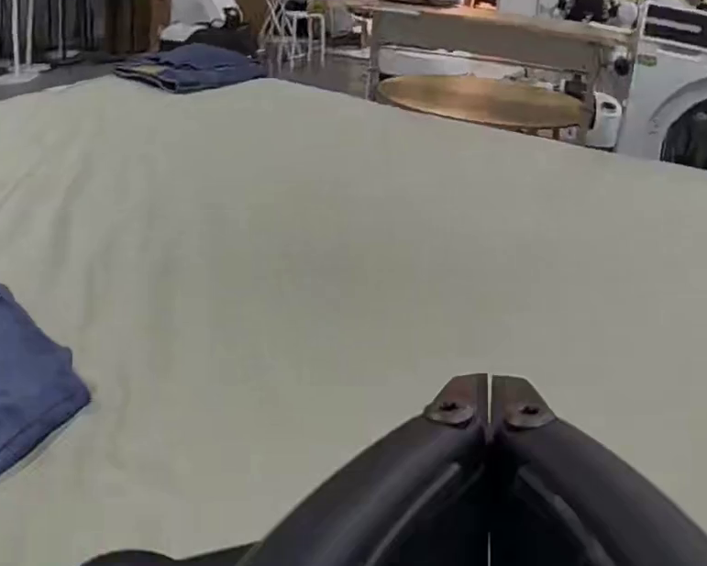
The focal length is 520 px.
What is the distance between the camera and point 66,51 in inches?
162.10

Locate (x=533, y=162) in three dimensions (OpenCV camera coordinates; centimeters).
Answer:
(26.3, -17.4, 72.0)

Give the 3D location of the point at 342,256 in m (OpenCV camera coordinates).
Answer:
(-0.010, -0.023, 0.467)

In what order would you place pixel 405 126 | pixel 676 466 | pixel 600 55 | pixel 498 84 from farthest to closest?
pixel 498 84 > pixel 600 55 > pixel 405 126 > pixel 676 466

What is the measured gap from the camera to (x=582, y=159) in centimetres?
75.5

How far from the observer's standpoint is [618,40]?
1078mm

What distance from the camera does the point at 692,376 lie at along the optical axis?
0.320 m

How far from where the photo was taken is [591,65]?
4.221 feet

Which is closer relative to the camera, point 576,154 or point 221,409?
point 221,409

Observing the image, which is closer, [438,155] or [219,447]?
[219,447]

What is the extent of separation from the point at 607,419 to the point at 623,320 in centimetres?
11.9

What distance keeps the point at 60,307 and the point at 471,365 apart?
0.308 metres

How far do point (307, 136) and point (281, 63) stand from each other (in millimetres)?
3738

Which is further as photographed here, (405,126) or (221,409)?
(405,126)

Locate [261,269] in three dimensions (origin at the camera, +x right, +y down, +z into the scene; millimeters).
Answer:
(-78, -10, 444)

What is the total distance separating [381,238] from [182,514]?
0.318m

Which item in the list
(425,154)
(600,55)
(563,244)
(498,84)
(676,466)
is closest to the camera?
(676,466)

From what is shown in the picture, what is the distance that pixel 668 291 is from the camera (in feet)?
1.359

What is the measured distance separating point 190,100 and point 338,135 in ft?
1.002

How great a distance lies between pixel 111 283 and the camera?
1.349ft

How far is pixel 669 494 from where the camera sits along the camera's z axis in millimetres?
243

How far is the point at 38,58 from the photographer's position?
12.786ft

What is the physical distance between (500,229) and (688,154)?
990 mm
